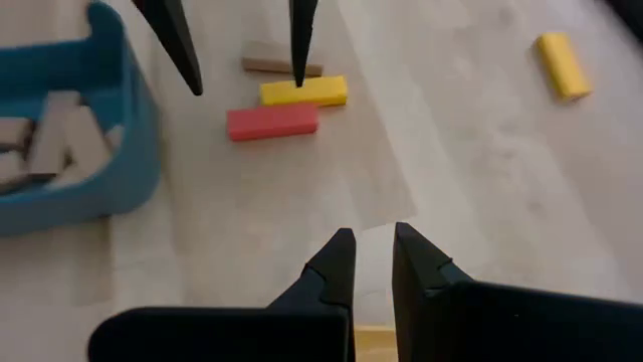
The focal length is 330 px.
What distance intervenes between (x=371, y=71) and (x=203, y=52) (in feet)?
0.53

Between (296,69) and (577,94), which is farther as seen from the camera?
(577,94)

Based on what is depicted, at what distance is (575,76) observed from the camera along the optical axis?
30.7 cm

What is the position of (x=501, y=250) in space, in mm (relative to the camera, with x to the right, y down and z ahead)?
(142, 54, 256)

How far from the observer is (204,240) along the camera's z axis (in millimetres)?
246

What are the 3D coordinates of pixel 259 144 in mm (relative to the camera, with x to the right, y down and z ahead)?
(-54, -33, 279)

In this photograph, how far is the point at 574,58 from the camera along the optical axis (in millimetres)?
315

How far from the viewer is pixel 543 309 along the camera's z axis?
4.3cm

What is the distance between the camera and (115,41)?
24.2cm

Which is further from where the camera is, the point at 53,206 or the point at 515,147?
the point at 515,147

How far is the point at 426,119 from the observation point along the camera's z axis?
29.8 cm

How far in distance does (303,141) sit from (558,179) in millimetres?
225

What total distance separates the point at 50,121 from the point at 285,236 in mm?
200

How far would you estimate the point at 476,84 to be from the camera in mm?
316

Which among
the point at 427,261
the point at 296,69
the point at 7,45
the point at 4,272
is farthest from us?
the point at 7,45

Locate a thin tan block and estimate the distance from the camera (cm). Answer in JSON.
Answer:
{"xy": [279, 66], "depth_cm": 30.1}

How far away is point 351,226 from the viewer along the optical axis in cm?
25.7

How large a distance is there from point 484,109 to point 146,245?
315mm
